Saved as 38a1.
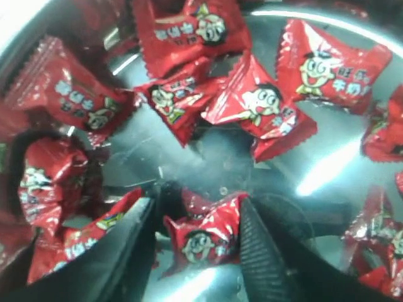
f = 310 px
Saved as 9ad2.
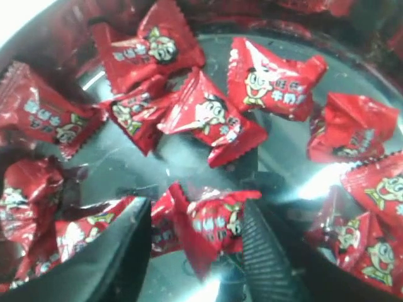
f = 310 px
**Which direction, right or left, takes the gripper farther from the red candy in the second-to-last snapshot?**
Left

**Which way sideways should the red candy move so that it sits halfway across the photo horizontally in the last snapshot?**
Left

